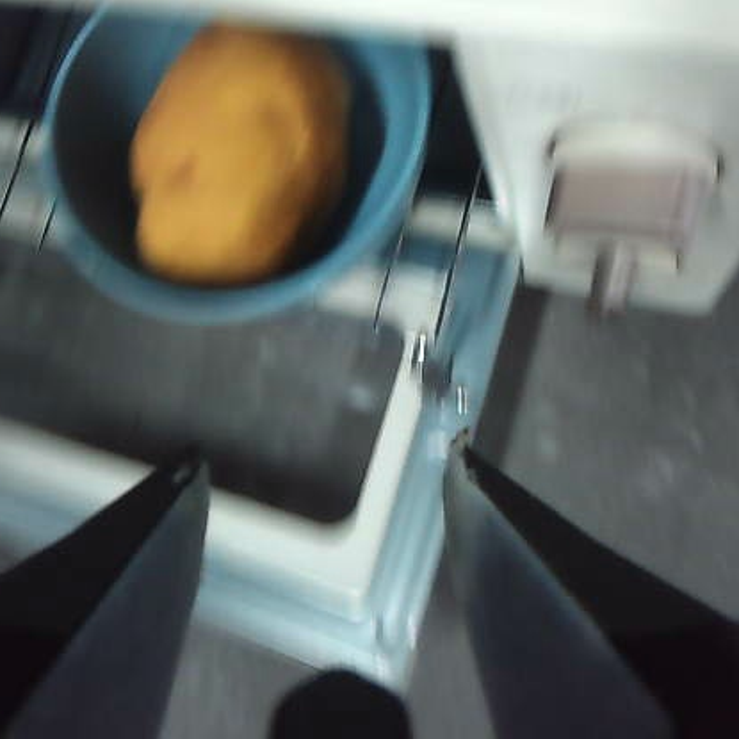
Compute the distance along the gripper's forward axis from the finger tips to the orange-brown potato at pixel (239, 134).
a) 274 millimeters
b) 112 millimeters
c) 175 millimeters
b
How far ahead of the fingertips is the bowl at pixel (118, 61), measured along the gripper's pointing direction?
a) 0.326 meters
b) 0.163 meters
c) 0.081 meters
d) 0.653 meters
b
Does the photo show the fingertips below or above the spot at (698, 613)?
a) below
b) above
b
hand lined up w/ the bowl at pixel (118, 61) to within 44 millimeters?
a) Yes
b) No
b
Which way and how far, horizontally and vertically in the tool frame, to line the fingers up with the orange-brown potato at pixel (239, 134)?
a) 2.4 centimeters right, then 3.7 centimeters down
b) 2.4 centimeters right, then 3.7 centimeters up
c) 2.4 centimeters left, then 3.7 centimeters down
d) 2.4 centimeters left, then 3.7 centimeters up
d
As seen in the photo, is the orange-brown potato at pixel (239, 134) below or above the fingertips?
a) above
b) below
a
